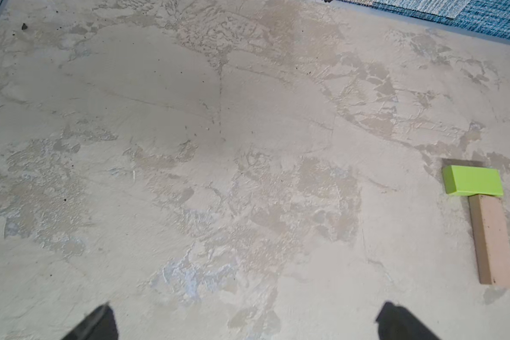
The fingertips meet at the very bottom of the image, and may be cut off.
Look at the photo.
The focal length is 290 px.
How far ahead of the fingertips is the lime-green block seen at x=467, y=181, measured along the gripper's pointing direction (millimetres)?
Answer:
about 218 mm
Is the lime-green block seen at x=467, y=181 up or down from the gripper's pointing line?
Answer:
down
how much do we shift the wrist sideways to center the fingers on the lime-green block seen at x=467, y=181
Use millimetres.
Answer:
235 mm to the right
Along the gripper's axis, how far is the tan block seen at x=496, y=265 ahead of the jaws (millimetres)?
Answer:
about 161 mm
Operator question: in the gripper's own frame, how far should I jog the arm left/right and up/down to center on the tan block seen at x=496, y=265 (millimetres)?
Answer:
249 mm to the right, then 143 mm down
